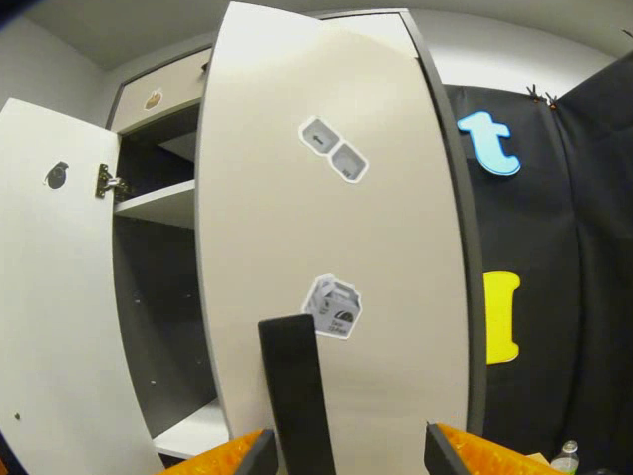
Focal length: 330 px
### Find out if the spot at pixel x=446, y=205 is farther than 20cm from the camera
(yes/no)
Yes

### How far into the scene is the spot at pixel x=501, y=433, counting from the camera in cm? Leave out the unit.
74.1

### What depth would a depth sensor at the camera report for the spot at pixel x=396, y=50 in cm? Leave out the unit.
34.9

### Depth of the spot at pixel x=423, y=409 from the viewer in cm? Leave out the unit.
25.8

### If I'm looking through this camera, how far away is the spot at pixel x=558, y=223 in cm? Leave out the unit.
83.7

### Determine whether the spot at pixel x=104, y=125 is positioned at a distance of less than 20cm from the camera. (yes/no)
No

